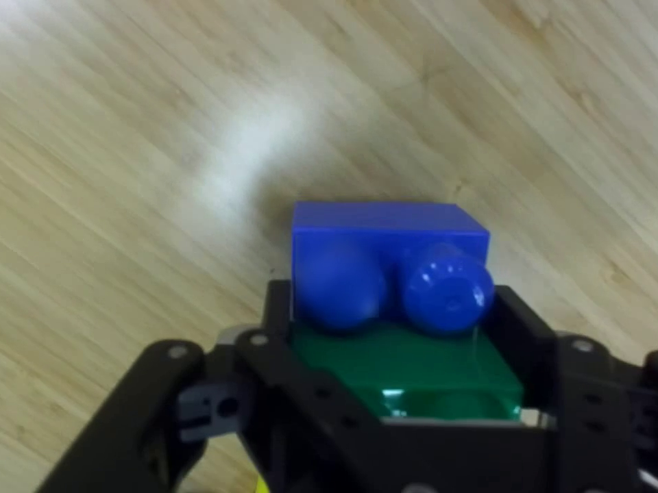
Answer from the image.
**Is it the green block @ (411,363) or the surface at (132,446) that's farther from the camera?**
the green block @ (411,363)

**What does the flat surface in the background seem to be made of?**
Light-coloured wood

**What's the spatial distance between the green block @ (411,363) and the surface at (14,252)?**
about 17.2cm

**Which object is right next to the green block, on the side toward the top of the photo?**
The blue block is right next to the green block.

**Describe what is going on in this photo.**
A black gripper reaches in from the bottom, with a green block and a blue block between its fingers. The blue block has two round studs facing the camera. A pale, wood-grained surface fills the background, and a small bit of something yellow shows at the bottom edge.

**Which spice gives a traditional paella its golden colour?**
Saffron

